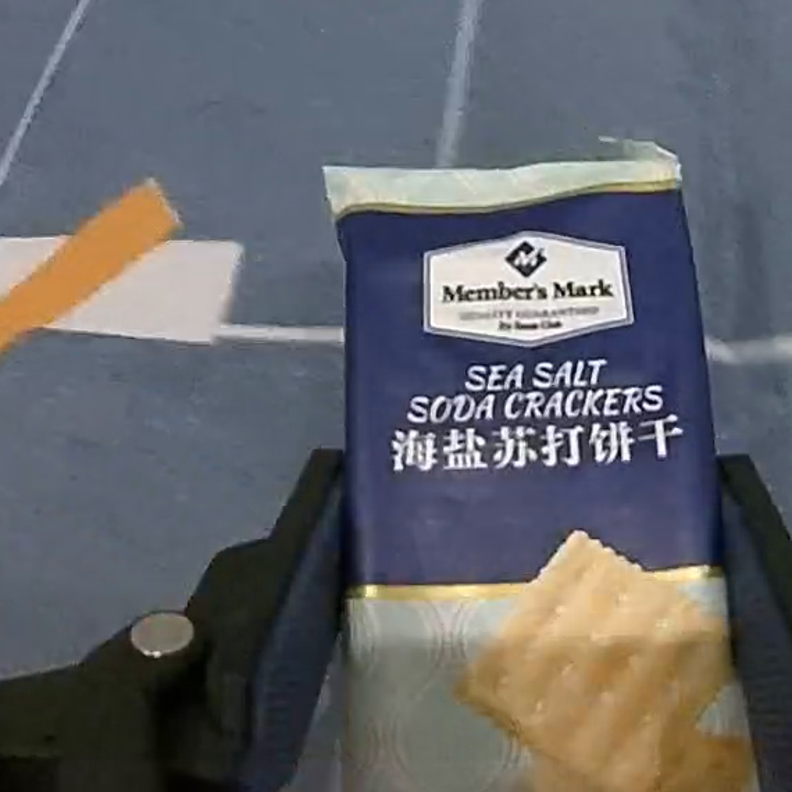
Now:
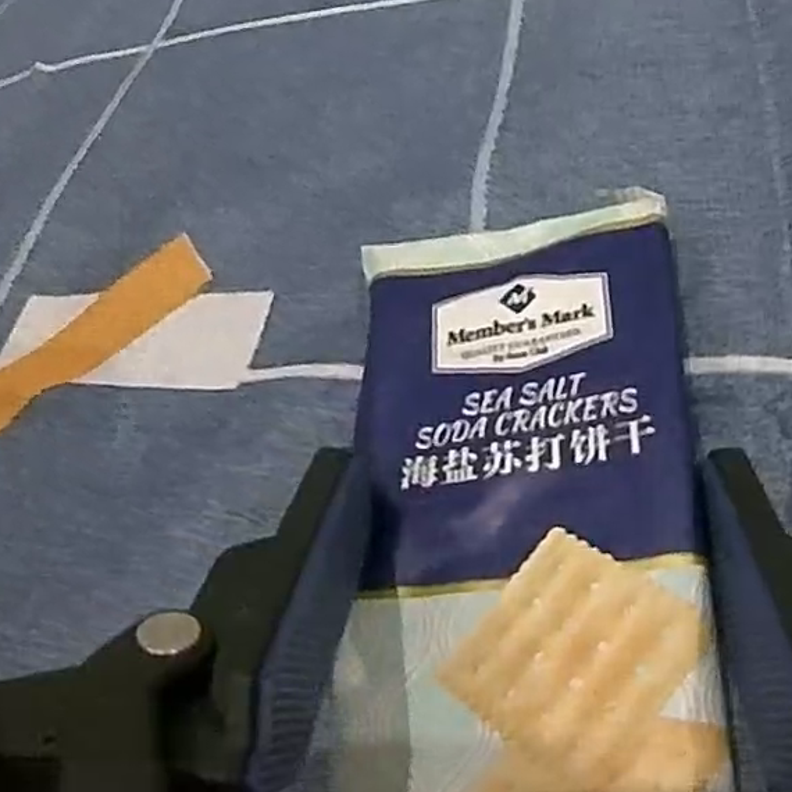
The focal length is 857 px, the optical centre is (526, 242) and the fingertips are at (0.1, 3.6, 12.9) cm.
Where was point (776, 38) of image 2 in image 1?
[733, 10]
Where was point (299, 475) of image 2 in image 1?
[290, 471]
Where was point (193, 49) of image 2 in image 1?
out of view
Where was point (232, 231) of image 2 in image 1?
[197, 177]
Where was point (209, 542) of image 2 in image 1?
[194, 505]
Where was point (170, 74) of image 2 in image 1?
out of view
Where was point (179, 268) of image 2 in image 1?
[147, 213]
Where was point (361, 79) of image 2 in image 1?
[321, 20]
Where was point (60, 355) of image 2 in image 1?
[32, 299]
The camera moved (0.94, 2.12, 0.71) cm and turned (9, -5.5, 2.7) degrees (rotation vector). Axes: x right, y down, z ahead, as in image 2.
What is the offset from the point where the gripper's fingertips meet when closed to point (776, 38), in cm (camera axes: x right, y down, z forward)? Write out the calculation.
In image 1: (733, 10)
Lens distortion: large, but it mostly cancels out here
With the camera's turn undone = (733, 10) rotated by (-9, 5.5, -2.7) degrees = (807, 134)
Shift in y = 134 - 38 = 96 px
Pixels from centre = 134 - 242 = -108 px
Depth = (focal length · move down - pixels from centre · move ahead) / shift = (857 · 2.12 - (-108) · 0.71) / 96 = (1816.84 - (-76.68)) / 96 = 1893.52 / 96 = 19.7 cm
Right of the camera ≈ 6.1 cm
Down from the camera ≈ -5.0 cm
From the fingertips = (right, down, depth) - fingertips = (6.1, -5.0, 19.7) - (0.1, 3.6, 12.9) = (6.0, -8.6, 6.8) cm
If I closed now, would that point be between the fingertips? no
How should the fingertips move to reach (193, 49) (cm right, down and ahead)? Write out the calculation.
In image 1: out of view, so can't triangulate
Depth ≈ 25.2 cm
Right of the camera ≈ -10.5 cm
Down from the camera ≈ -6.1 cm
From the fingertips = (right, down, depth) - fingertips = (-10.5, -6.1, 25.2) - (0.1, 3.6, 12.9) = (-10.6, -9.7, 12.3) cm
If I closed now, would that point be between the fingertips? no
